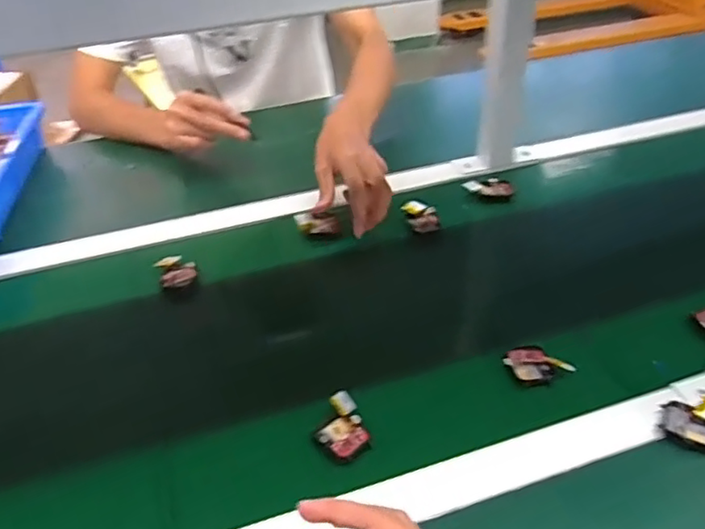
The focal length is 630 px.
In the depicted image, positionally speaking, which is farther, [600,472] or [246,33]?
[246,33]

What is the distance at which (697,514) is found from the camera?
465 mm

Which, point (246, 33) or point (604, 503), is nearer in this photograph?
point (604, 503)

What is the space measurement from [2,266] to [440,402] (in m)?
0.53

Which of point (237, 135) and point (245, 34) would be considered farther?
point (245, 34)

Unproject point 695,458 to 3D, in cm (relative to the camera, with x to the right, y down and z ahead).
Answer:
(26.5, 15.0, 48.6)

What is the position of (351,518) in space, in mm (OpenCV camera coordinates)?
(-1, 161, 400)

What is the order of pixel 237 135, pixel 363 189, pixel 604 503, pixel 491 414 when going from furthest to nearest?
pixel 237 135, pixel 363 189, pixel 491 414, pixel 604 503

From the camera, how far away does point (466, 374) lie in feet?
1.88

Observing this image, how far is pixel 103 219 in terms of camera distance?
82.1cm

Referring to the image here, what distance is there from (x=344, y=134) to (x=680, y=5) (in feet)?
7.50

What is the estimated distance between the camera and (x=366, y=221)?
727 millimetres

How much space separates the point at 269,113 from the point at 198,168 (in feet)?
0.78

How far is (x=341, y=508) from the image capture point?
15.87 inches

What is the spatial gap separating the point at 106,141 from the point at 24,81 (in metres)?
1.56

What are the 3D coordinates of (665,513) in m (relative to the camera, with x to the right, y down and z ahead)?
(0.233, 0.186, 0.470)

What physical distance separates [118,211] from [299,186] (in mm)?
244

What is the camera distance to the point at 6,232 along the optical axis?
2.574ft

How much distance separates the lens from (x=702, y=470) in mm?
478

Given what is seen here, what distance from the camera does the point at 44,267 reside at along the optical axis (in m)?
0.76

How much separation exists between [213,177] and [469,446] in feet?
1.79

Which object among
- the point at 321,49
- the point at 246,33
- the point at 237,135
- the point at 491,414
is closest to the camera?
the point at 491,414

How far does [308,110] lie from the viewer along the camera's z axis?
3.467 ft
